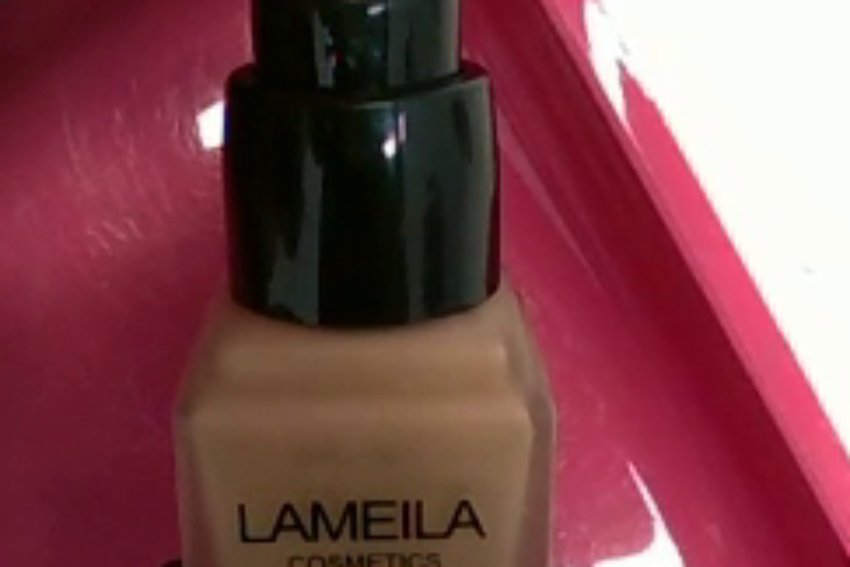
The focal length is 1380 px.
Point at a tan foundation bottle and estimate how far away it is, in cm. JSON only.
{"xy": [365, 421], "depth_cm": 10.6}
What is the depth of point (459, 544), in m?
0.111
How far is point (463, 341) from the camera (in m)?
0.109
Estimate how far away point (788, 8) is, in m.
0.177
